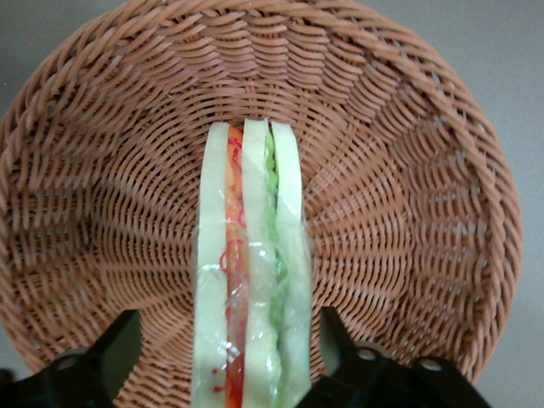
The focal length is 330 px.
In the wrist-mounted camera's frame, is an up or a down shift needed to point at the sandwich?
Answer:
Move up in the image.
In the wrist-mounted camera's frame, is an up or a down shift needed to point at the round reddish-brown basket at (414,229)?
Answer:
Move up in the image.
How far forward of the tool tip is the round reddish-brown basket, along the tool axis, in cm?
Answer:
5.4 cm forward.
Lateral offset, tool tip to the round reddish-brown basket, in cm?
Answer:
Close to 10.3 cm right.
